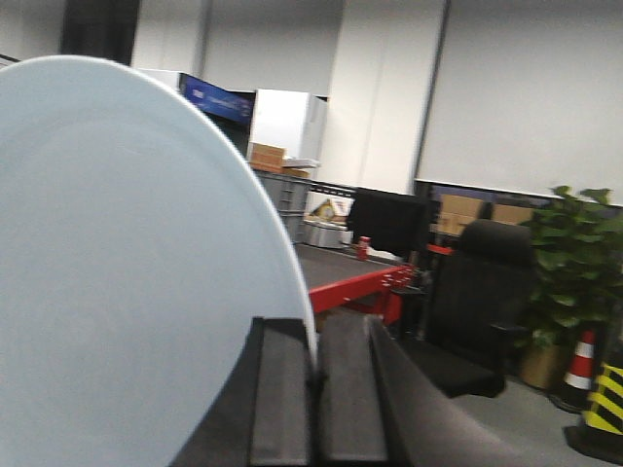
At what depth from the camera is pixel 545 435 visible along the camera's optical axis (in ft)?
7.625

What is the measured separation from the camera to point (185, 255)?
0.148 meters

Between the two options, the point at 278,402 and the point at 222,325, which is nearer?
the point at 278,402

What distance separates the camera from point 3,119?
19.0 cm

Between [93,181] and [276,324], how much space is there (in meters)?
0.092

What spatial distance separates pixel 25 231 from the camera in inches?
6.80

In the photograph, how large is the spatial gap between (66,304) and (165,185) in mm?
58

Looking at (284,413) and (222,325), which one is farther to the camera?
(222,325)

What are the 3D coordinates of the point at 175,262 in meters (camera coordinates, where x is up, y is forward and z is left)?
(-0.014, 0.150, 0.042)

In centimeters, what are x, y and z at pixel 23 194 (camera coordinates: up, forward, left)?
(0.8, 17.4, 10.3)

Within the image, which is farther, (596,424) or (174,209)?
(596,424)

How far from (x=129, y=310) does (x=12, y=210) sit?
62mm

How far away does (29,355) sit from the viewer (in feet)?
0.559

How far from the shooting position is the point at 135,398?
0.508 feet

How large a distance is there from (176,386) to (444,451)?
0.101 meters

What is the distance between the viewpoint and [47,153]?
17.0cm

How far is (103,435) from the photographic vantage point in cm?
15.8
